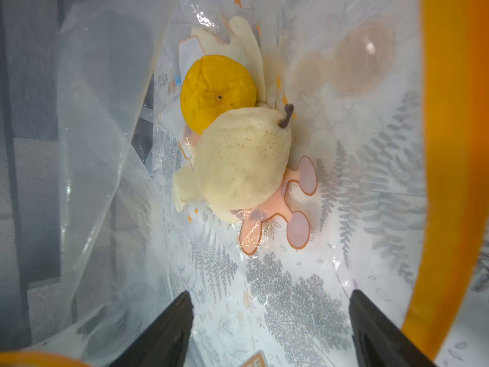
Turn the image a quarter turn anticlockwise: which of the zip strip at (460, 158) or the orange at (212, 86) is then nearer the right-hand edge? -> the zip strip
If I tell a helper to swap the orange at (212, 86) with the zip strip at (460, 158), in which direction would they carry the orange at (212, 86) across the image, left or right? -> right
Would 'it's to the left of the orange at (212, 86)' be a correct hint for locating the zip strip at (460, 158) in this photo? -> no
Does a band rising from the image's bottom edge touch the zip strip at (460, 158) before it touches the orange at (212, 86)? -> yes
